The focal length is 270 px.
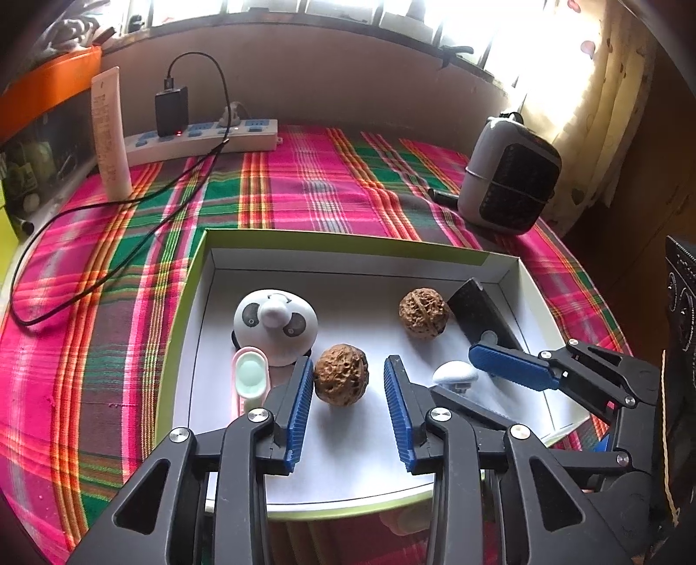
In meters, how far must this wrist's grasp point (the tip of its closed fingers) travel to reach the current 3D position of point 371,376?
0.022

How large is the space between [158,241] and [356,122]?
43.3 centimetres

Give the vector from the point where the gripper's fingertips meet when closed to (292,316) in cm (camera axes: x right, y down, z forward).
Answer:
(-2.8, -2.4, 0.4)

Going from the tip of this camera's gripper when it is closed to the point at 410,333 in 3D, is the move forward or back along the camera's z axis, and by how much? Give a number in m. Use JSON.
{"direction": "forward", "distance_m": 0.027}

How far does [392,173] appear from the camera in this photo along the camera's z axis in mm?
322

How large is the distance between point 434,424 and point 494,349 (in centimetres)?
8.6

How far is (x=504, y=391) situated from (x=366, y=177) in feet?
0.875

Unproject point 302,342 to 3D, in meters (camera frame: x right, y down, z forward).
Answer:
(-0.023, 0.024, 0.134)

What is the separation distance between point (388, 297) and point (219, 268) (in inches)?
4.62

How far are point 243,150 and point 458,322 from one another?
1.023 ft

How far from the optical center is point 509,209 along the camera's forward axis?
0.251 meters

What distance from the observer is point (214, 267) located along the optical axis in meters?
0.163

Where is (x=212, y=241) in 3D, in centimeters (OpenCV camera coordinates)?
(-8.4, -3.3, 14.9)

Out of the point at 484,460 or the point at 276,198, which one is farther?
the point at 276,198

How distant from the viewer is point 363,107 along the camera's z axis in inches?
16.66

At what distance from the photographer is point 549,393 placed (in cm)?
15.2

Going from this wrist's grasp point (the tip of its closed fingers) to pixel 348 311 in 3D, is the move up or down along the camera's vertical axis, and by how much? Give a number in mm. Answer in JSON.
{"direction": "up", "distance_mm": 25}

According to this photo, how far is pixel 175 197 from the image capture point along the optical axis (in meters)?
0.211

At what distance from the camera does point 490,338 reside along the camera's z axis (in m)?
0.151

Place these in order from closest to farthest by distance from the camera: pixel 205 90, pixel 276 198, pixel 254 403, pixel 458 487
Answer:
pixel 458 487 → pixel 254 403 → pixel 276 198 → pixel 205 90

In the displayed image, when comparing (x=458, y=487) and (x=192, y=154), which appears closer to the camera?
(x=458, y=487)

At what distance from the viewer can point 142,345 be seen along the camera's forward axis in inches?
4.88

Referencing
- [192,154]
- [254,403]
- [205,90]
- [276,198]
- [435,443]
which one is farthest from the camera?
[205,90]

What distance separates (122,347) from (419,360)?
186 mm

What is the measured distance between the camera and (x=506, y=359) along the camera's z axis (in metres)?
0.131

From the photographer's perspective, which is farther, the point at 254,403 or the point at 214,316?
the point at 214,316

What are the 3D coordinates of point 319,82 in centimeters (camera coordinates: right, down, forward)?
(-5.1, -38.0, 36.7)
